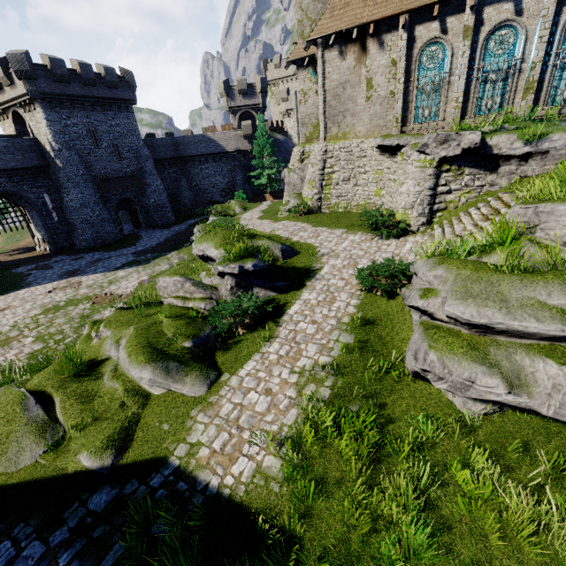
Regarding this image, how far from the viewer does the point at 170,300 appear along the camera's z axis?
10422 mm

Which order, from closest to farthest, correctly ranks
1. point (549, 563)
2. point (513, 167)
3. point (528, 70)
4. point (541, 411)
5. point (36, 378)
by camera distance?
point (549, 563) < point (541, 411) < point (36, 378) < point (513, 167) < point (528, 70)

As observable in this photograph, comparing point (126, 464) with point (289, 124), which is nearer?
point (126, 464)

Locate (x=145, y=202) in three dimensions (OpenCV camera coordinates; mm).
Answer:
(-17448, -10155, 35906)

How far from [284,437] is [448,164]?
1331cm

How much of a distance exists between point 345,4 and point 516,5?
8443 millimetres

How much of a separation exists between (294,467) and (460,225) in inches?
439

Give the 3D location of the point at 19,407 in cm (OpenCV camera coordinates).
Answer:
(-605, 286, 650)

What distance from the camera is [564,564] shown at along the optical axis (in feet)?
12.3

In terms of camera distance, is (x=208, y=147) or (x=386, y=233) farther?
(x=208, y=147)

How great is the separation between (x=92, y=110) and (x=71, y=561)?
37801mm

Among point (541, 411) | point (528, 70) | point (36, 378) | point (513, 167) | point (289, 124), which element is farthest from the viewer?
point (289, 124)

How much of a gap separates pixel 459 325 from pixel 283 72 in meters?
64.0

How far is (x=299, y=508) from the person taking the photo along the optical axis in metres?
4.59

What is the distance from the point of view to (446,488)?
468 centimetres

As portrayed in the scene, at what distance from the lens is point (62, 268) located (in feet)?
81.7

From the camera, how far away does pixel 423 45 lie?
15125 mm

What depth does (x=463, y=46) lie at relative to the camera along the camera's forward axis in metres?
14.1

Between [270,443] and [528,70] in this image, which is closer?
[270,443]

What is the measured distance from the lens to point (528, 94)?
542 inches

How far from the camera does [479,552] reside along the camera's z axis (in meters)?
3.96

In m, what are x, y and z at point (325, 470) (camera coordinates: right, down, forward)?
(0.75, 3.36, 5.07)

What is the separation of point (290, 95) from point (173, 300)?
195 ft
